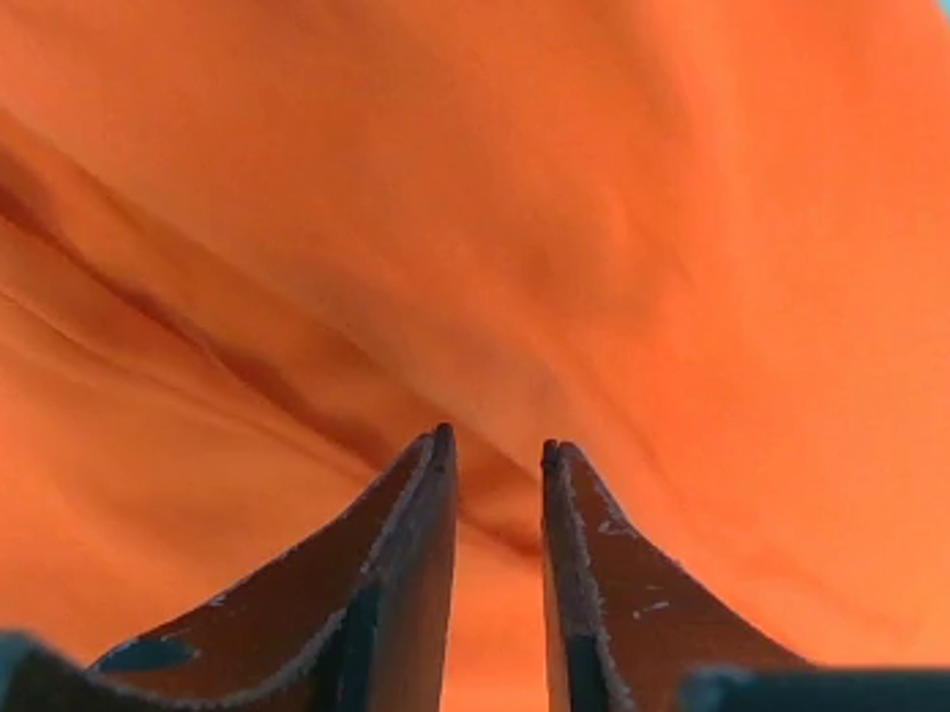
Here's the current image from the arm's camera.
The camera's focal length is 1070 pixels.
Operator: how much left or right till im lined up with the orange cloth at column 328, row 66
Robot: left by 0.9 inches
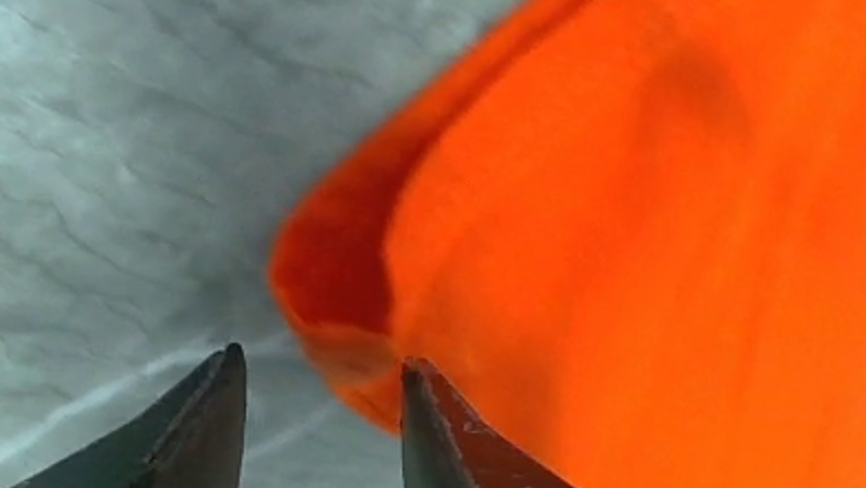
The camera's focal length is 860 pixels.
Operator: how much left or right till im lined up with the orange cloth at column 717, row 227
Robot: right by 3.0 inches
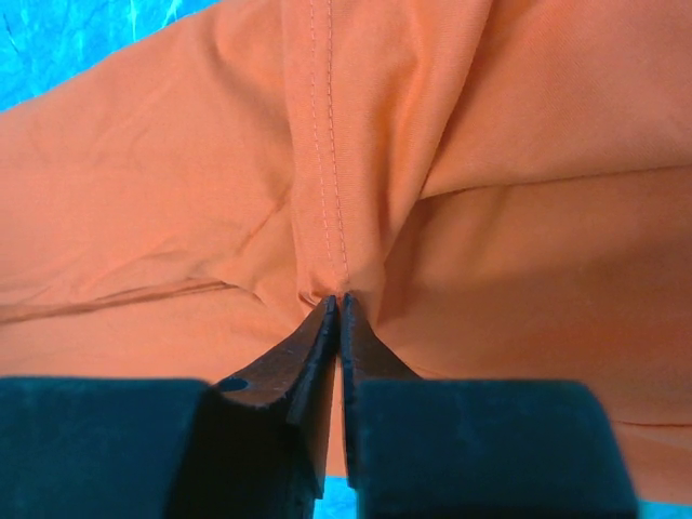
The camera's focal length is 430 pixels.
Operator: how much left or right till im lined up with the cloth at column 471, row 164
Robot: right by 1.7 inches
